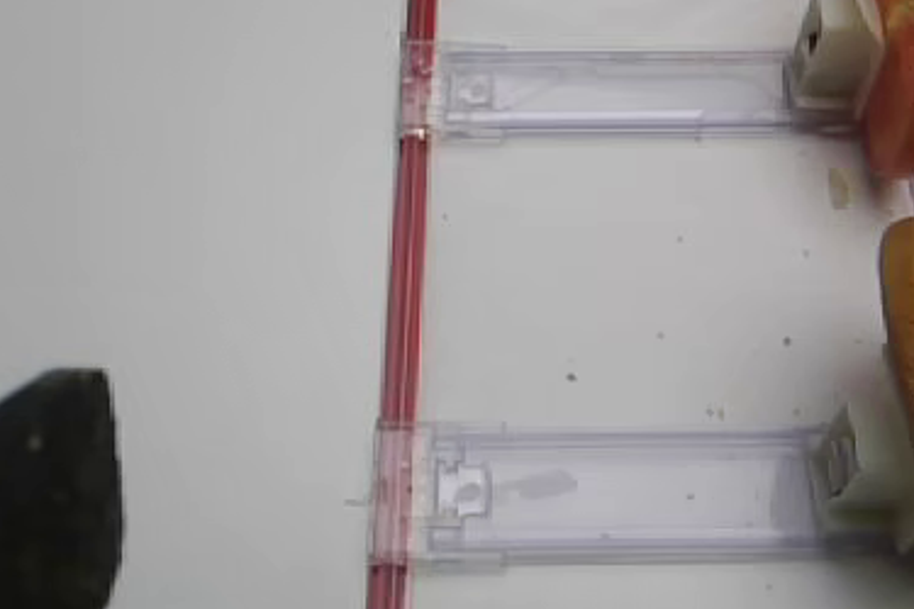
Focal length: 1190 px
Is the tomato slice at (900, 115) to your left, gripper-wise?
No

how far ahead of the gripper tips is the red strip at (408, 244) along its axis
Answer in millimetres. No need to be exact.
240

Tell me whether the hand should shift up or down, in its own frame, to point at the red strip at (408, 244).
down

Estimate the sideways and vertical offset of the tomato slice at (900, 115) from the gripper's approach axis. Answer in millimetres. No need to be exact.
right: 111 and down: 42

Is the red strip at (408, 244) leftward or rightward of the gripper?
left

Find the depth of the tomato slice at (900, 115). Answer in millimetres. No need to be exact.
348

